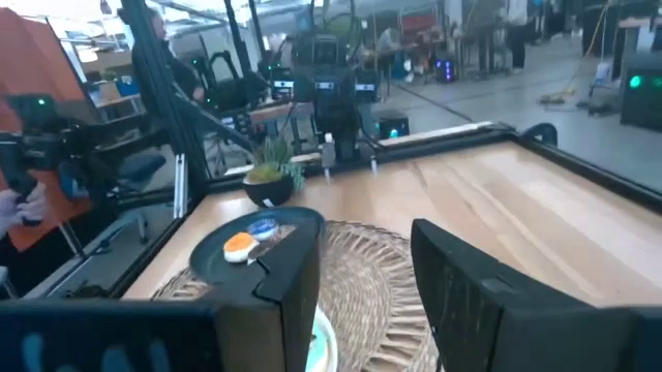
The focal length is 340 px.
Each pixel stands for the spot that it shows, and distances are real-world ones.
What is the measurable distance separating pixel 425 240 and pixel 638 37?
332.7 cm

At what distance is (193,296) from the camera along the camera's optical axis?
431 millimetres

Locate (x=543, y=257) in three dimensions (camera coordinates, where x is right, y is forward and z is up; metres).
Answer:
(0.241, 0.376, -0.083)

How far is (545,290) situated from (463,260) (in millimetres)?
17

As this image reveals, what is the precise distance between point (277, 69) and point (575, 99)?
3.38 metres

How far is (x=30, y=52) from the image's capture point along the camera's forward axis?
2281 millimetres

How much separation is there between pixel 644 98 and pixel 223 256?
3089 millimetres

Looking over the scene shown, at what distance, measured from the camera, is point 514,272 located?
0.07m

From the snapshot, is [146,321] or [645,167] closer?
[146,321]

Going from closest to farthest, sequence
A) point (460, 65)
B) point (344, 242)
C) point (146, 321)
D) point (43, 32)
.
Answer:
point (146, 321), point (344, 242), point (43, 32), point (460, 65)

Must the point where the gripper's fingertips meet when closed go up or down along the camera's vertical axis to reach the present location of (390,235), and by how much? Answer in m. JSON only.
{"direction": "down", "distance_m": 0.053}

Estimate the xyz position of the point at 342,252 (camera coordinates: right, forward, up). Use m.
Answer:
(0.018, 0.457, -0.093)

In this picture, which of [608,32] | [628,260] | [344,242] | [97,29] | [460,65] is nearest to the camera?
[628,260]

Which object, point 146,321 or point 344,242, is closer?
point 146,321

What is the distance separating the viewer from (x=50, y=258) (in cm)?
233.7

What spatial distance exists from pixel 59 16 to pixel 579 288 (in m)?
3.77

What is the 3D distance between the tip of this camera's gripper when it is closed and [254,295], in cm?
5.4

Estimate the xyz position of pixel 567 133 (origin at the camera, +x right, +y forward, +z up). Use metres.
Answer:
(1.769, 2.481, 0.377)

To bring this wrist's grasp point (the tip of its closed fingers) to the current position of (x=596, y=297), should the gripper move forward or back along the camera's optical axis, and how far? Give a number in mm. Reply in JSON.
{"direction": "forward", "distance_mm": 203}

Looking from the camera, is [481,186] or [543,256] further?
[481,186]

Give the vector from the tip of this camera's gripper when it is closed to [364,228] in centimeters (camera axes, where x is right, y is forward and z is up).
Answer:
(4.1, 39.4, -4.8)

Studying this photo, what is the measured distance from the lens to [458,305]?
0.07 meters

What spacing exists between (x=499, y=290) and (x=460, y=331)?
0.02 m

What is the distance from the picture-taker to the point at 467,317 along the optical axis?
0.235 feet

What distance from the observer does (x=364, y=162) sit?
2.470ft

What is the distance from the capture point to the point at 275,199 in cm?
64.6

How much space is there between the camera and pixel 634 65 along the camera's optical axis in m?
2.36
